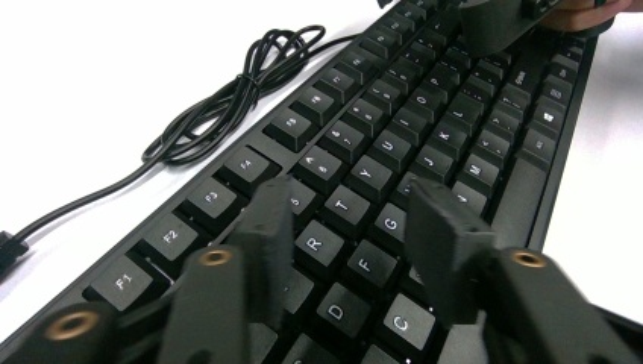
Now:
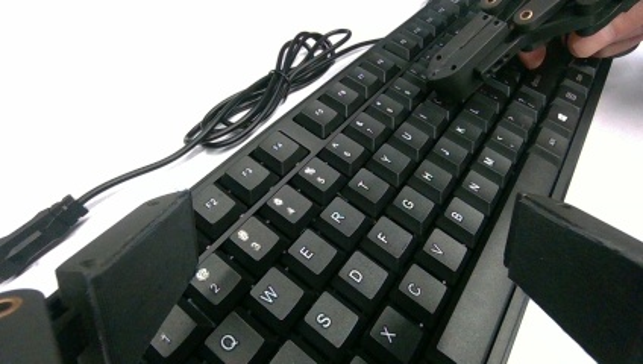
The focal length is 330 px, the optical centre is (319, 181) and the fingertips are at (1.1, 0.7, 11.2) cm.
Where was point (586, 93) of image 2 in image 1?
[570, 89]
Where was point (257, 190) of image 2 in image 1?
[223, 217]
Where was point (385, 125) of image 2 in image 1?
[364, 133]
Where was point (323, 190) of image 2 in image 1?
[297, 213]
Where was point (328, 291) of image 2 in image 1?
[305, 332]
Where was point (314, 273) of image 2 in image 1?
[289, 313]
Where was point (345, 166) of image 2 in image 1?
[321, 183]
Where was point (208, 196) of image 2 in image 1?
[166, 228]
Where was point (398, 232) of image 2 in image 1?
[381, 257]
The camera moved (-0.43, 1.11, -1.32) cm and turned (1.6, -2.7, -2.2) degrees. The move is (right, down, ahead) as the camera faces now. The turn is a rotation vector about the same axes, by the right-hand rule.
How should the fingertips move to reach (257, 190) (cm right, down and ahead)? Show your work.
Match in image 1: (223, 217)
Lens distortion: small
Without the rotation = (223, 217) rotated by (-1.6, 2.7, 2.2) degrees = (238, 222)
Parallax in y = 222 - 190 = 32 px
Pixels from centre = 222 - 181 = 41 px
Depth = (focal length * move down - pixels from centre * move ahead) / parallax = (330 * 1.11 - 41 * (-1.32)) / 32 = (366.3 - (-54.12)) / 32 = 420.42 / 32 = 13.1 cm
Right of the camera = (x - centre x) * depth / focal length = (257 - 319) * 13.1 / 330 = -2.5 cm
Down from the camera = (y - centre y) * depth / focal length = (190 - 181) * 13.1 / 330 = 0.4 cm
Offset = (right, down, depth) - fingertips = (-2.5, 0.4, 13.1) - (1.1, 0.7, 11.2) = (-3.6, -0.3, 1.9) cm
Would the fingertips close on that exact spot? no
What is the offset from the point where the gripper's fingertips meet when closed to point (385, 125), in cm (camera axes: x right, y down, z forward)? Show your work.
Match in image 1: (364, 133)
Lens distortion: small
Without the rotation = (364, 133) rotated by (-1.6, 2.7, 2.2) degrees = (381, 144)
Parallax in y = 144 - 125 = 19 px
Pixels from centre = 144 - 181 = -37 px
Depth = (focal length * move down - pixels from centre * move ahead) / parallax = (330 * 1.11 - (-37) * (-1.32)) / 19 = (366.3 - 48.84) / 19 = 317.46 / 19 = 16.7 cm
Right of the camera = (x - centre x) * depth / focal length = (385 - 319) * 16.7 / 330 = 3.3 cm
Down from the camera = (y - centre y) * depth / focal length = (125 - 181) * 16.7 / 330 = -2.8 cm
Offset = (right, down, depth) - fingertips = (3.3, -2.8, 16.7) - (1.1, 0.7, 11.2) = (2.2, -3.5, 5.5) cm
Would the fingertips close on that exact spot? no
